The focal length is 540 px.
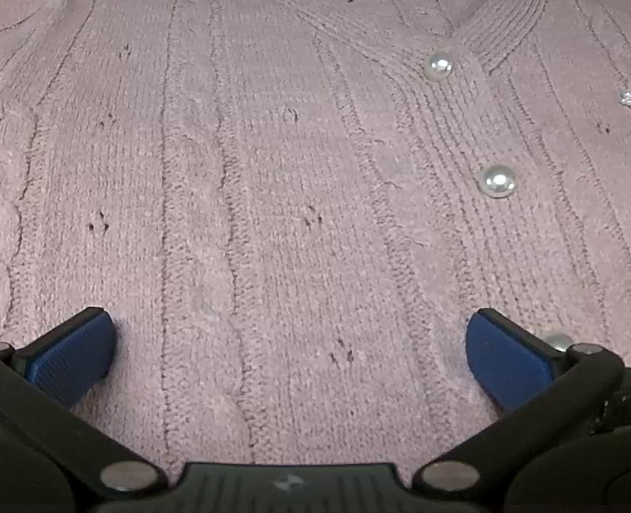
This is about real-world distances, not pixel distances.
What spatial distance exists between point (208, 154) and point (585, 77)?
0.596 feet

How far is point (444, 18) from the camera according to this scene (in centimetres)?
25.5

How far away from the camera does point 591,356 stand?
0.093 meters

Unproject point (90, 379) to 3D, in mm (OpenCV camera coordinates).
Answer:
(-55, 32, 125)

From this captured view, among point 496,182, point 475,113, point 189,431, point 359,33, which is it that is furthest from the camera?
point 359,33

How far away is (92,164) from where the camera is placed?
7.01 inches

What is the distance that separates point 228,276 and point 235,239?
14mm

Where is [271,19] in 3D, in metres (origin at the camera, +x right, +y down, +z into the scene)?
(-0.020, -0.110, 0.237)

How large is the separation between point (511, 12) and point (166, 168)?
0.202 metres

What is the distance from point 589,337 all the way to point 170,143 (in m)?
0.154

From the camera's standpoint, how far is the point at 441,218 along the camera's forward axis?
175 millimetres

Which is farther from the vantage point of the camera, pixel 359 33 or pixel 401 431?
pixel 359 33

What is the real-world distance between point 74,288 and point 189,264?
36 millimetres

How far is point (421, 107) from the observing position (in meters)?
0.205

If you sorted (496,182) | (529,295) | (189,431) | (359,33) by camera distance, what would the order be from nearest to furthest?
(189,431)
(529,295)
(496,182)
(359,33)

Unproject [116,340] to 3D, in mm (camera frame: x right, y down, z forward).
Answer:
(-55, 24, 144)

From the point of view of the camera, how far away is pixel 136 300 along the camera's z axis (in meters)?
0.153

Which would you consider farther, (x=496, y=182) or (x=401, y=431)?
(x=496, y=182)

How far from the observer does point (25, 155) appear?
17.6cm

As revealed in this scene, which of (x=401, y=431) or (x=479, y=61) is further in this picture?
(x=479, y=61)

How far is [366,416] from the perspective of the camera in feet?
0.434

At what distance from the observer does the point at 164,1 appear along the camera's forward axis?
24.4 centimetres

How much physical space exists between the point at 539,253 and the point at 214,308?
4.07 inches
